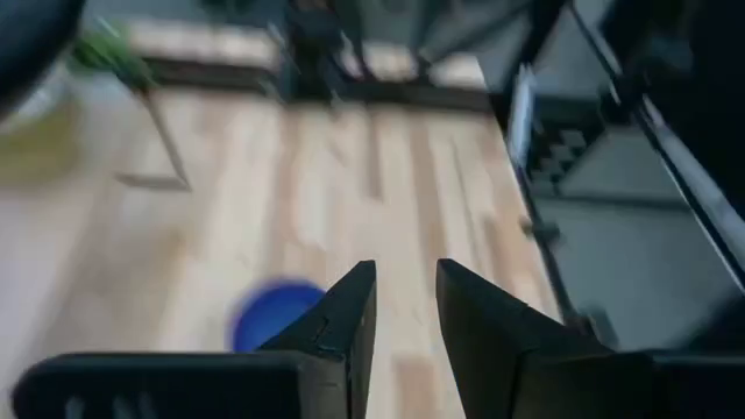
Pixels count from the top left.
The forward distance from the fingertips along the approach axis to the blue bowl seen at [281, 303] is 295 millimeters.
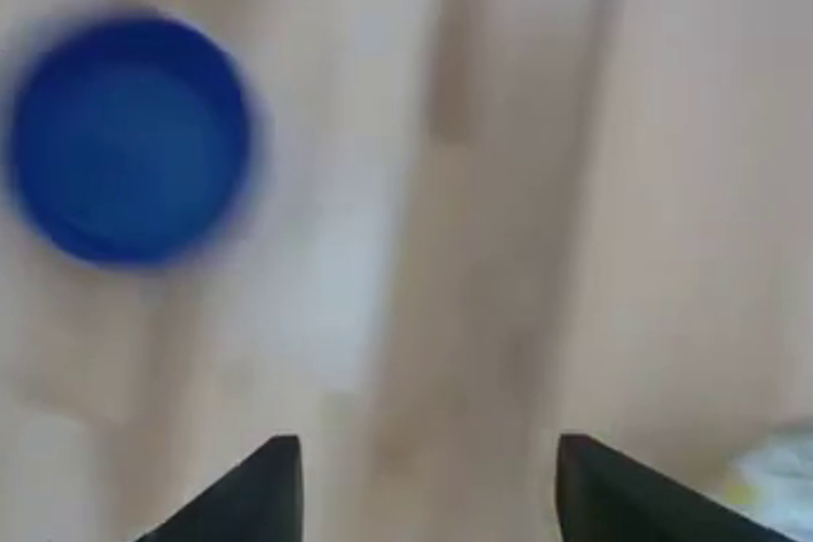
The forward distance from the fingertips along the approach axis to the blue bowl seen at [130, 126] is 297 millimeters.
